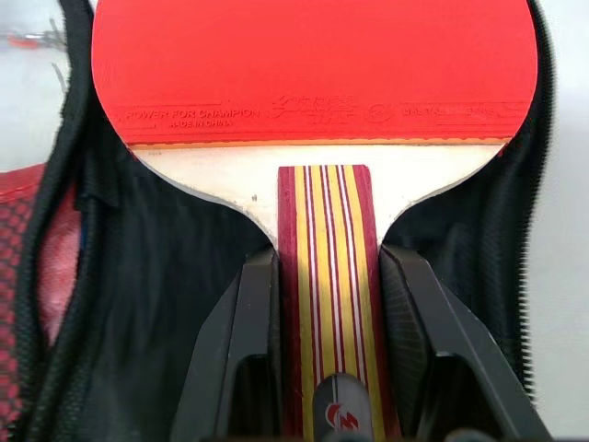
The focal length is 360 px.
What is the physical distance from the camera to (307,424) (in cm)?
7.0

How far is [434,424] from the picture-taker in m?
0.062

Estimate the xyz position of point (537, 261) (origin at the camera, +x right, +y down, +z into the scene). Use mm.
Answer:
(85, 14, 122)

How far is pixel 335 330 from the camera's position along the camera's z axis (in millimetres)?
78

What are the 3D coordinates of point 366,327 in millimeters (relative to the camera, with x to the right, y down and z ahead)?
(17, 23, 79)

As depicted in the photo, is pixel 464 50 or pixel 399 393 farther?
pixel 464 50

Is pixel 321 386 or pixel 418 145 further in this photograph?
pixel 418 145

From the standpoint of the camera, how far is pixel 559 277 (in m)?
0.119

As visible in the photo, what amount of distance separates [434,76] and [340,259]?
0.070m

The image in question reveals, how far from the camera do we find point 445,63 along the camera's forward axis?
11.4 centimetres

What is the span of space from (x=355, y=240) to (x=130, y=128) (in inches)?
2.92

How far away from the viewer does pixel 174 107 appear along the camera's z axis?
109 millimetres

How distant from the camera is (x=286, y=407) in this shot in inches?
2.77

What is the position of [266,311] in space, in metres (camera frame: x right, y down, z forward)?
(-0.004, 0.016, 0.065)

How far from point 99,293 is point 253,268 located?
6.7 cm

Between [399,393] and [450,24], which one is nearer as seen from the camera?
[399,393]

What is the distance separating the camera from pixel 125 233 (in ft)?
0.410

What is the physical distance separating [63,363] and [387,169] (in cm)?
11.3

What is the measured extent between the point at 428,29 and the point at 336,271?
0.087 metres

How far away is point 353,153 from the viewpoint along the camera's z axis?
106 mm
